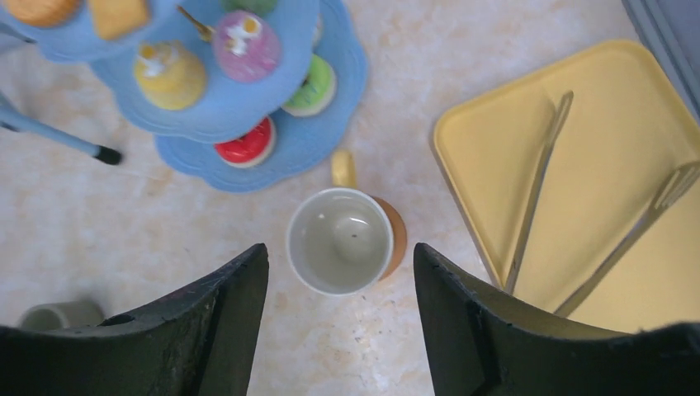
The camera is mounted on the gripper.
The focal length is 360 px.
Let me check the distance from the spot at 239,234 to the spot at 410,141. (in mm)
About 213 mm.
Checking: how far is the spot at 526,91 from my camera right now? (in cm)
About 36.3 cm.
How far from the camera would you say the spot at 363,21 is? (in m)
About 0.409 m.
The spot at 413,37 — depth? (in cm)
About 39.6 cm.
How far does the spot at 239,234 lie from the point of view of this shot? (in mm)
About 396 mm.
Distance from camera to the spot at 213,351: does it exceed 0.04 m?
Yes.
